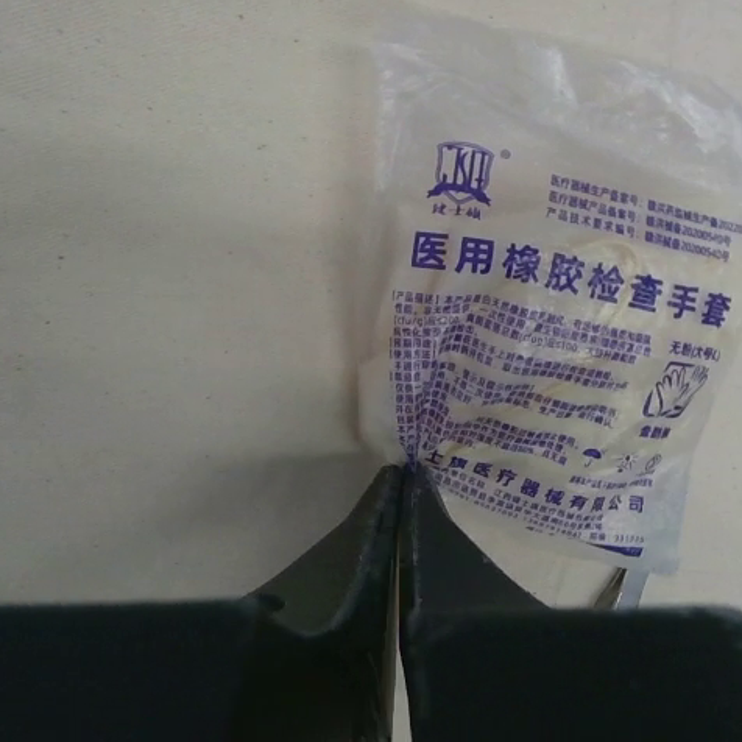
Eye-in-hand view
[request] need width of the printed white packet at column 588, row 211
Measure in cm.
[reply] About 8.5cm
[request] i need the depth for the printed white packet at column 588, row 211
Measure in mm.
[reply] About 134mm
